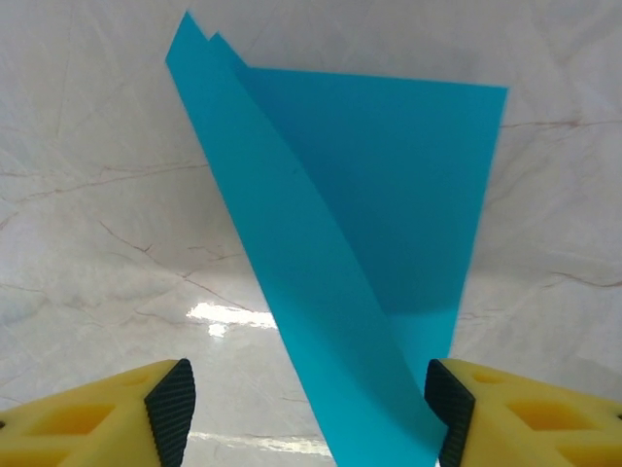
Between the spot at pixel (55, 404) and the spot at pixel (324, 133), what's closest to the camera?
spot at pixel (55, 404)

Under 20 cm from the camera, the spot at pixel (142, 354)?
Yes.

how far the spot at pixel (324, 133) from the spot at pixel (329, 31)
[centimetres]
2.6

